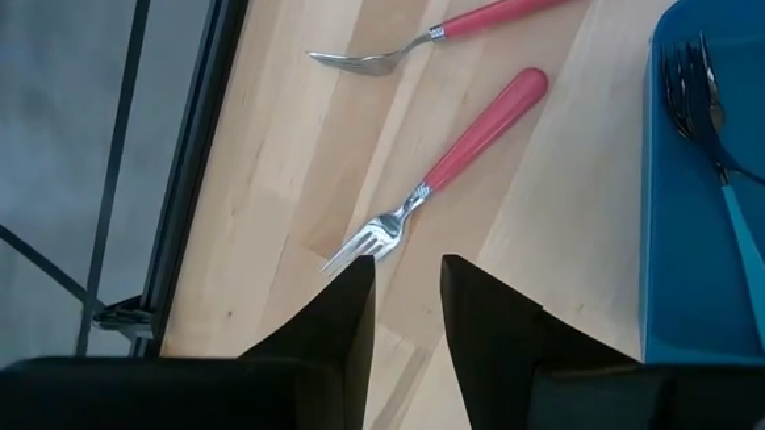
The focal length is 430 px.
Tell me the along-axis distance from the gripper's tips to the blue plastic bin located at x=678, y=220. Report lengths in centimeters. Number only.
11.7

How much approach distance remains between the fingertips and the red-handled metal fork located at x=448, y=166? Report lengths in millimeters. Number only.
171

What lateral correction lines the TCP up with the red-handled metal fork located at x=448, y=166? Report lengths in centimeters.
4.3 right

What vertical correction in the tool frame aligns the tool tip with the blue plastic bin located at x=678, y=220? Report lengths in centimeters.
3.5 down

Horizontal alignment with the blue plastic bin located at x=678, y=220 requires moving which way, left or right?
right

